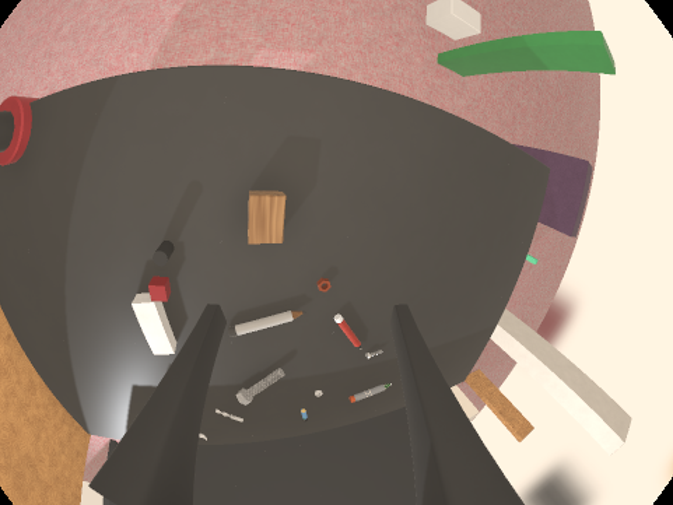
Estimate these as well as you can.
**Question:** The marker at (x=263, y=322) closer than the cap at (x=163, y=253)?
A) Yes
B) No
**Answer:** B

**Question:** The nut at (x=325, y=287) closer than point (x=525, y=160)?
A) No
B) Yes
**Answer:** B

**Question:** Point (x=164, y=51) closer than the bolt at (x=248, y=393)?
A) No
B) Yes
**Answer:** A

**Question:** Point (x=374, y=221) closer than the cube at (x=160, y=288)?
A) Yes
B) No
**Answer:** B

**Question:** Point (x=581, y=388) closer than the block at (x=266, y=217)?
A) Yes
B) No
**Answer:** B

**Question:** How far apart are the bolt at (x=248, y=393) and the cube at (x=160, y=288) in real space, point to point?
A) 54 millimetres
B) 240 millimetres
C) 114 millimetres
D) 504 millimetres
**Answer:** B

